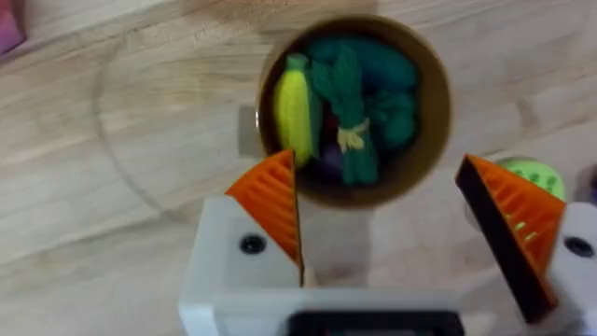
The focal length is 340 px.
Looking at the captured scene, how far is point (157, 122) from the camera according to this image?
345 millimetres

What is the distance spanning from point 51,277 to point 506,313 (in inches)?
20.11

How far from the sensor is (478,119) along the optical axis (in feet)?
1.170

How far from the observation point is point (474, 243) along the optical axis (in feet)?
1.238

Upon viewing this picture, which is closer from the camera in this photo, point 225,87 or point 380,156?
point 380,156

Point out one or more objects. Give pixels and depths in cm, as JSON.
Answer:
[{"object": "dark green vegetable", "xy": [350, 121], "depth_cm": 27.4}, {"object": "bucket", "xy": [434, 103], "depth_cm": 26.6}]

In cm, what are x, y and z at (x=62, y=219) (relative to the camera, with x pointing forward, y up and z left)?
(35.9, -5.1, 24.6)

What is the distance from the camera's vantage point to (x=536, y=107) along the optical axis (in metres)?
0.358

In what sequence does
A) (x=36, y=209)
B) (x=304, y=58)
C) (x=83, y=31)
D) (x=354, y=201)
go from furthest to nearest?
(x=36, y=209), (x=83, y=31), (x=354, y=201), (x=304, y=58)

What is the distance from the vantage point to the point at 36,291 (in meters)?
0.370

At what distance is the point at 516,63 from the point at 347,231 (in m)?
0.245

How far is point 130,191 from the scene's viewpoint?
35.5cm

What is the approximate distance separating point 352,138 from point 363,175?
0.035 m

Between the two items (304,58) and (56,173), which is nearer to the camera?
(304,58)

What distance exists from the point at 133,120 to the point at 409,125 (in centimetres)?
26.6

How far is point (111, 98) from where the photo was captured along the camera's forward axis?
340 mm

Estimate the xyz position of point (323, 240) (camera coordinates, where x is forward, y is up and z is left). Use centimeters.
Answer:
(36.8, -7.4, -3.0)

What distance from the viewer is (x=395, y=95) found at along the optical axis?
278 mm
